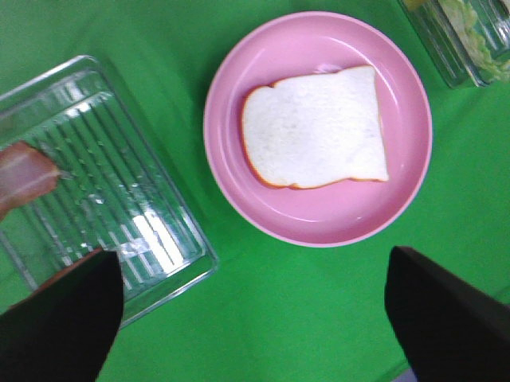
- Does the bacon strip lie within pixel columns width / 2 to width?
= no
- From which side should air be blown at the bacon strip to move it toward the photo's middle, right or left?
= left
